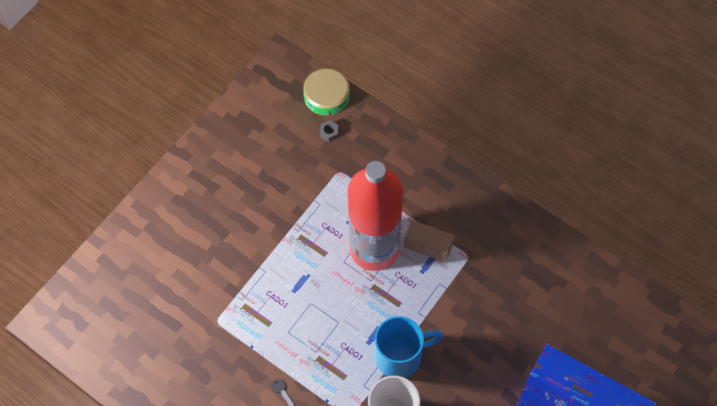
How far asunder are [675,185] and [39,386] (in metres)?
1.64

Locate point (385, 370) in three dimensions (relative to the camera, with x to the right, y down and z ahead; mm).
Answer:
(44, 276, 1961)

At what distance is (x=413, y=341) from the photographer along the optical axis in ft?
6.58

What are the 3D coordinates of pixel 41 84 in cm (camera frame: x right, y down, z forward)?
(-84.1, -31.5, 314.0)

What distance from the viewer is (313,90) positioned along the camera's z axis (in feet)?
7.14

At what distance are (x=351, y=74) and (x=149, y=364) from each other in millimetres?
1342

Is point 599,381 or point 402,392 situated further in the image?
point 402,392

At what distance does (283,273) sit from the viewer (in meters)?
2.06

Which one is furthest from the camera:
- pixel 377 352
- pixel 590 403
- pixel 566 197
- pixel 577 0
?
pixel 577 0

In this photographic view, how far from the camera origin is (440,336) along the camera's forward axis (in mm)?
1951

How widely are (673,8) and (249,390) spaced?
182.6 cm

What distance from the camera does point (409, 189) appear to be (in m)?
2.13

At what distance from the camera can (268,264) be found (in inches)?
81.53

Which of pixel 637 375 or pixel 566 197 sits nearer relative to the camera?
pixel 637 375

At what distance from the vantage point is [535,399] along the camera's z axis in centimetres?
185.6

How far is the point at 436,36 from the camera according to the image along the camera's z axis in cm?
319.2

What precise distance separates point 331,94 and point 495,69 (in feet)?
3.52
